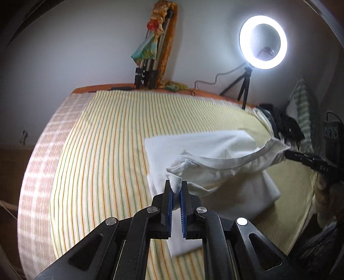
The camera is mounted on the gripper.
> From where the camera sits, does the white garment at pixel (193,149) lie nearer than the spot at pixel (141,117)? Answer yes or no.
Yes.
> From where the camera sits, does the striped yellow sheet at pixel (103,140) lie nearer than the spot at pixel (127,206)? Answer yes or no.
No.
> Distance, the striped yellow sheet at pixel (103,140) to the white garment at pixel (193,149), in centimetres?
17.8 centimetres.
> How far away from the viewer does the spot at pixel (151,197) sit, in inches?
7.3 inches.
